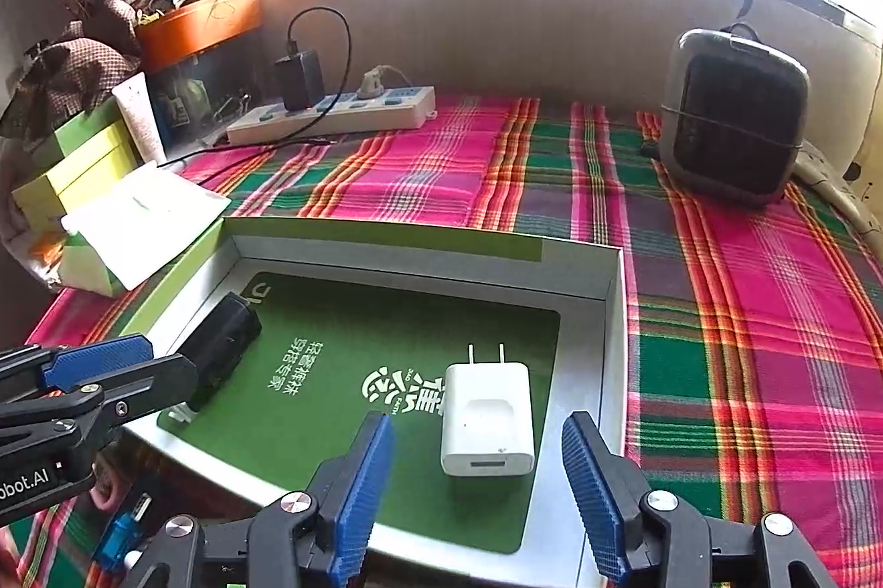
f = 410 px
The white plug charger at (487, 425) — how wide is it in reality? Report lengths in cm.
3.3 centimeters
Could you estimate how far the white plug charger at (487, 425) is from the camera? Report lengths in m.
0.143 meters
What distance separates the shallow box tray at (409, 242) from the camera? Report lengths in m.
0.211 meters
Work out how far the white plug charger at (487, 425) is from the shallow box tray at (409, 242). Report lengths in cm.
11.0 centimeters
